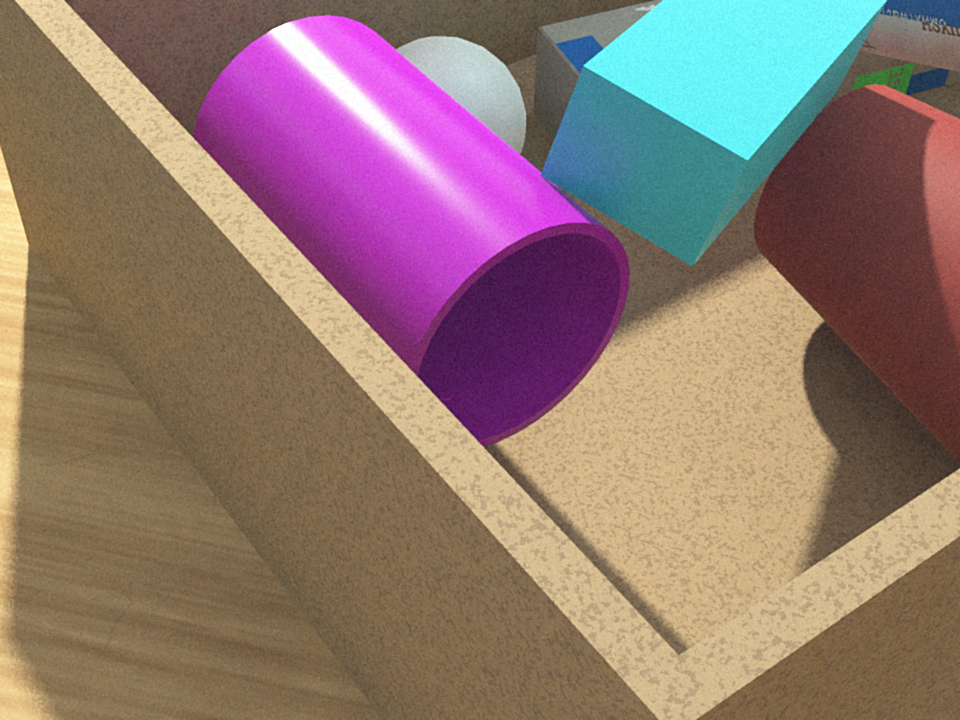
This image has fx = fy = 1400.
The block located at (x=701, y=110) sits 31.7 centimeters from the camera.
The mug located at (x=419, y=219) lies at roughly 32.0 centimeters from the camera.
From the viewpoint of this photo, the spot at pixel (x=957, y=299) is 34.9 centimeters away.
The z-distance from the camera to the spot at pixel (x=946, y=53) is 41.4 centimeters.
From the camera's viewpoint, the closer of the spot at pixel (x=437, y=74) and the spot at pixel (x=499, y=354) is the spot at pixel (x=499, y=354).
